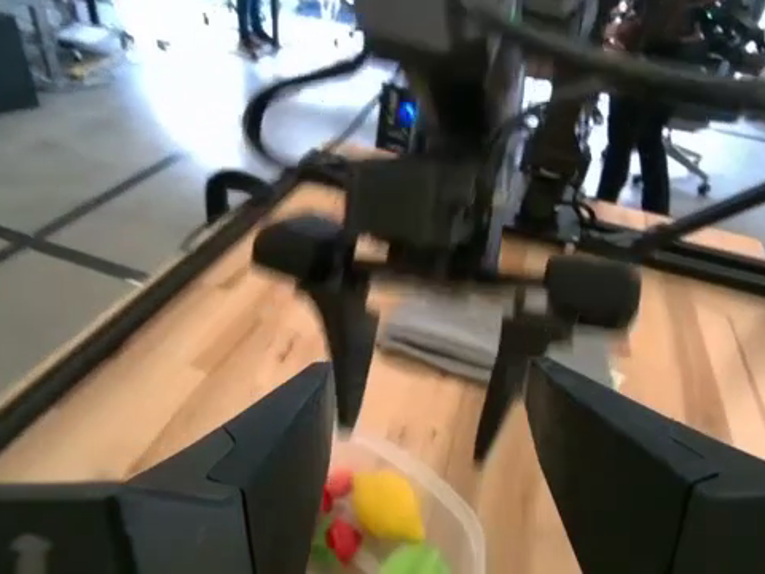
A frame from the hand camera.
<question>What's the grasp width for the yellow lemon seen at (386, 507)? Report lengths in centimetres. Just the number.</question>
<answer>4.5</answer>
